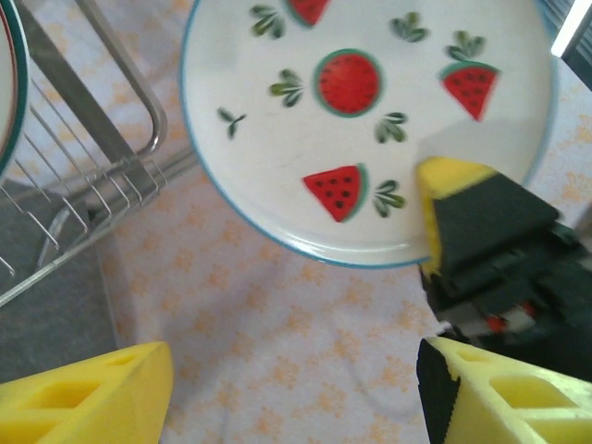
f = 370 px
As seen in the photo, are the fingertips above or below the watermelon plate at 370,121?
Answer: In the photo, the fingertips are below the watermelon plate at 370,121.
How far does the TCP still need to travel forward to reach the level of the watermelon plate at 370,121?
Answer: Roughly 142 mm.
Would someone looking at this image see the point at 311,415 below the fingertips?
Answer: Yes.
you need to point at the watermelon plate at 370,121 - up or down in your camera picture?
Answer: In the picture, up.
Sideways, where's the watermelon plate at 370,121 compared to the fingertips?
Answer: Best guess: 41 mm to the right.
